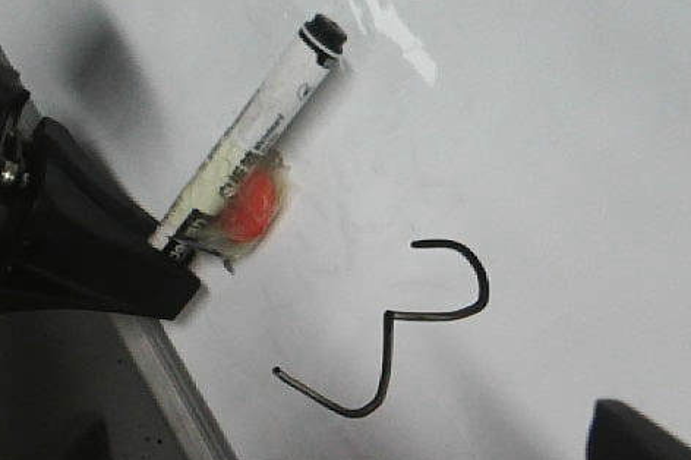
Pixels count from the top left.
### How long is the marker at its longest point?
I make the marker about 10.4 centimeters.

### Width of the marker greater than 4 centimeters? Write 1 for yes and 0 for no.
0

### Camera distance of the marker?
The marker sits about 24.0 centimeters away.

